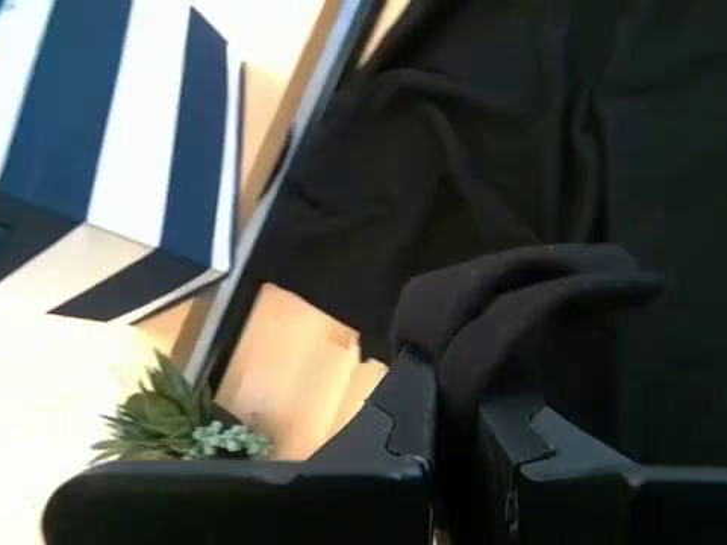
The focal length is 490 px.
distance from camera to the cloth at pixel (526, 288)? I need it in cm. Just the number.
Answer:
10.2
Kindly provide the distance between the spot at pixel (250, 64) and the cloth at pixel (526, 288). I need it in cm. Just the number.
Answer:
63.4
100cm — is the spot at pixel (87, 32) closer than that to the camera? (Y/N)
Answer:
Y
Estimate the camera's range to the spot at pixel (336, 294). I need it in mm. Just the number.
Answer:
434
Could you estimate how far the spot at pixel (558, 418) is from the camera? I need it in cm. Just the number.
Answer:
6.8
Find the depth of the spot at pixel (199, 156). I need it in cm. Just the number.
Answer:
51.0
